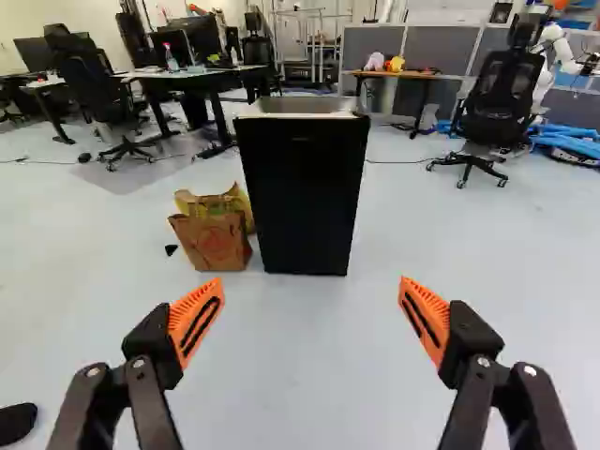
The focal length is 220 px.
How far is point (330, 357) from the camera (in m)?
0.894
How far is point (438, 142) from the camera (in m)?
2.772
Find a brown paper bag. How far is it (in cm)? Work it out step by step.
Position in the image: (216, 244)
Opposite edges: (181, 243), (247, 241)
Size in pixels = sqrt((247 - 181)**2 + (243 - 241)**2) = 66 px
Actual size ~ 33.4 cm
Distance from the camera = focal length * actual size / size in pixels = 220 * 33.4 / 66 = 111.3 cm
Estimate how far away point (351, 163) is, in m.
0.798
